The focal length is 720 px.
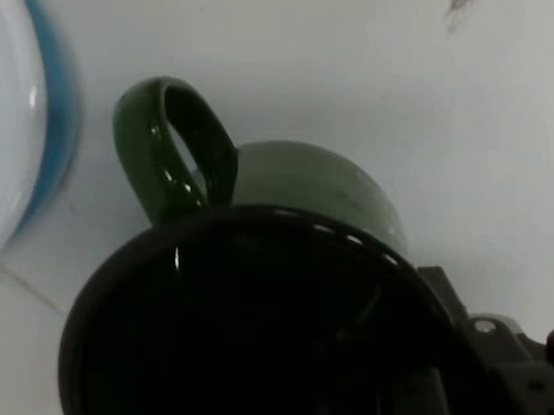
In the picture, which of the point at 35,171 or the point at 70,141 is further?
the point at 70,141

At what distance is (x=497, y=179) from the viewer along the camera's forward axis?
276mm

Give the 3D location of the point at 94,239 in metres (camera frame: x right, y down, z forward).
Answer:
(-0.079, 0.014, 0.316)

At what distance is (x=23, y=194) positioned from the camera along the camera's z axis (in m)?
0.275

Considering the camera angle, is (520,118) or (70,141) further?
(70,141)

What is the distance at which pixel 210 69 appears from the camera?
0.968 feet

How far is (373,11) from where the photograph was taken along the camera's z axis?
27.8 centimetres

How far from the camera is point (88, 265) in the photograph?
318 mm

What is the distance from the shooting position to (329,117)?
0.942ft

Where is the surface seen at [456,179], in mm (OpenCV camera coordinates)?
(70, -11, 280)

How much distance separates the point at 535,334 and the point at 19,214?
0.670 feet

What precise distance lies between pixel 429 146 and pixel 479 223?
0.036 metres

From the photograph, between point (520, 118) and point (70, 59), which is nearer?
point (520, 118)

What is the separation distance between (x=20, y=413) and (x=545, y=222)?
24.6 cm

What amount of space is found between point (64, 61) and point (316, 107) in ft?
0.349

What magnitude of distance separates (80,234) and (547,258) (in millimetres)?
194

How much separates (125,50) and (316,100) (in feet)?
0.269

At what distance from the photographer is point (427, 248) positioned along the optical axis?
0.286 metres

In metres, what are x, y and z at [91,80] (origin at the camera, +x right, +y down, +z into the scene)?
(-0.077, -0.053, 0.306)

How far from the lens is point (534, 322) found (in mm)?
281

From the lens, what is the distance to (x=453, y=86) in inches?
10.84
